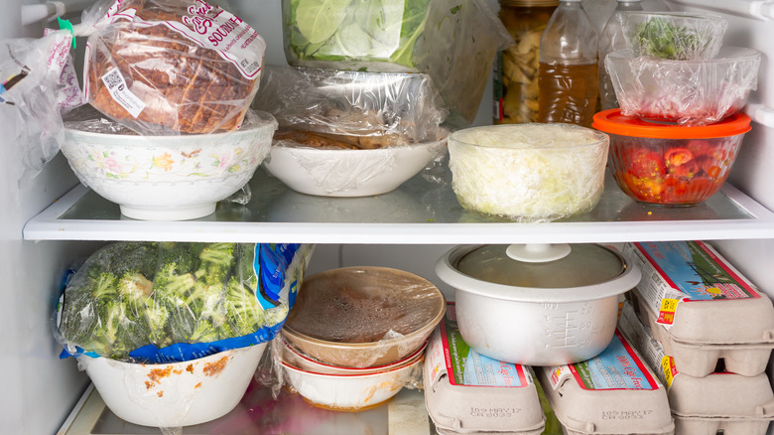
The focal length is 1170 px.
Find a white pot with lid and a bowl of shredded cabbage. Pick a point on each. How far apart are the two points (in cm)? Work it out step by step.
White pot with lid: pixel (537, 299), depth ≈ 118.2 cm
Bowl of shredded cabbage: pixel (528, 171), depth ≈ 111.4 cm
Offset across the image ≈ 12.8 cm
Depth offset = 118.2 - 111.4 = 6.8 cm
Straight-line distance = √(offset across the image² + depth offset²) = √(12.8² + 6.8²) = 14.5 cm
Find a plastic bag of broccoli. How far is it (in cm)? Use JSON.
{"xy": [178, 299], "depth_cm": 118.4}
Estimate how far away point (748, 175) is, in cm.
121.1
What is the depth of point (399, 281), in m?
1.384
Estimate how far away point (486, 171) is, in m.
1.129
